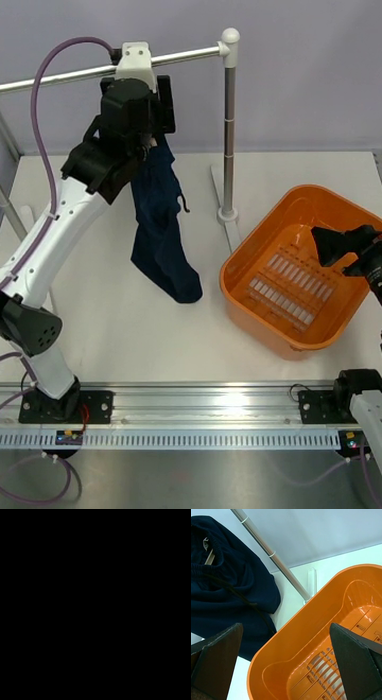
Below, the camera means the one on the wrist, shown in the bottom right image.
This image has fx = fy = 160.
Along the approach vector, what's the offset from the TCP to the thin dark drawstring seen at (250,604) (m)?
0.236 metres.
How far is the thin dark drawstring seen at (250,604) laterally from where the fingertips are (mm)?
Left 112 millimetres.
